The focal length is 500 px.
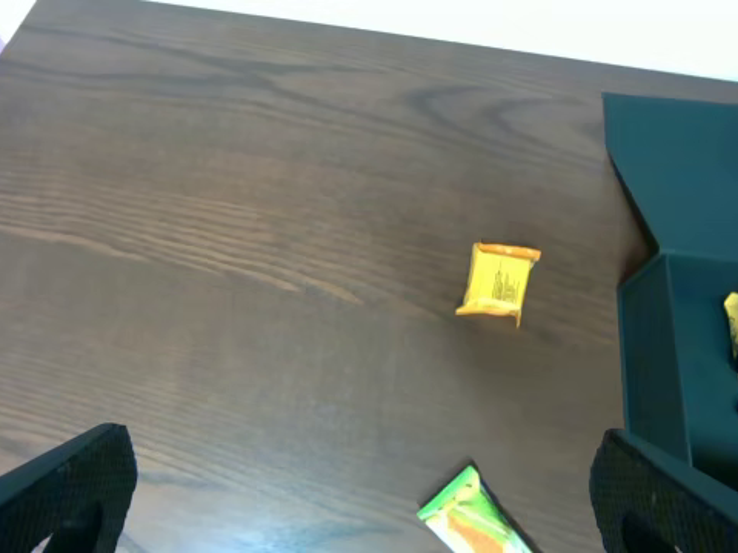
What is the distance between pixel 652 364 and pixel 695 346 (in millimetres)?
83

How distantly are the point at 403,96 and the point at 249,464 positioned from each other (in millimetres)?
420

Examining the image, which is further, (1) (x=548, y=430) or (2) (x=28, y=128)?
(2) (x=28, y=128)

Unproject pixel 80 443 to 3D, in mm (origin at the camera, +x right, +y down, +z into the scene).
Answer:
(-47, 27, 80)

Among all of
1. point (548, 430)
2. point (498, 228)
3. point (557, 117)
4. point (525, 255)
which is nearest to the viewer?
point (548, 430)

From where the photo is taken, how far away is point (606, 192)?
518 millimetres

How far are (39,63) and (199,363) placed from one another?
1.468 feet

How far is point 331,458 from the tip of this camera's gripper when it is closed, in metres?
0.344

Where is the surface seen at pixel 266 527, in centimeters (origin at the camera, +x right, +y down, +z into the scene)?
(-8.2, 20.2, 39.7)

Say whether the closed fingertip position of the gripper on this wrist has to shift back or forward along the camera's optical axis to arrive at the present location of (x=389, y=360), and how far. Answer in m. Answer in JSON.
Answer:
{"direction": "forward", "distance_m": 0.355}

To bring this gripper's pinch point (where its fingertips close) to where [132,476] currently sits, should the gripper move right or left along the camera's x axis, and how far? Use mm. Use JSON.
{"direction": "left", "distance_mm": 44}

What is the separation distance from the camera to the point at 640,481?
0.262 ft

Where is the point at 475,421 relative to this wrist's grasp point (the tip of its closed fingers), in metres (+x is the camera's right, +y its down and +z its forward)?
(0.094, 0.090, 0.333)

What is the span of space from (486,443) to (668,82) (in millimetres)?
465

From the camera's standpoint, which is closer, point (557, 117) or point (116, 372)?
point (116, 372)

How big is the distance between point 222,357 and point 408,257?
7.82 inches

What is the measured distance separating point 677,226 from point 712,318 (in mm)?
96

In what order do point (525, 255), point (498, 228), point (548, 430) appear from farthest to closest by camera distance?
point (498, 228)
point (525, 255)
point (548, 430)

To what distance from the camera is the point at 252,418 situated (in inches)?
16.95

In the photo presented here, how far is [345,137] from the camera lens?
54.9cm

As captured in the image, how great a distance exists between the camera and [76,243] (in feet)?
1.637

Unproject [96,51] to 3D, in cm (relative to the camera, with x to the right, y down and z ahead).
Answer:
(-33.8, -27.8, 60.5)

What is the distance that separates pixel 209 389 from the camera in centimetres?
44.0

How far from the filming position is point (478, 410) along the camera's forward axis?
43.2 cm

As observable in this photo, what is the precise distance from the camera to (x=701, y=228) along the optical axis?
0.496 m

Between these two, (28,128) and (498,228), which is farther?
(28,128)

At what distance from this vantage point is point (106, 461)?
0.086m
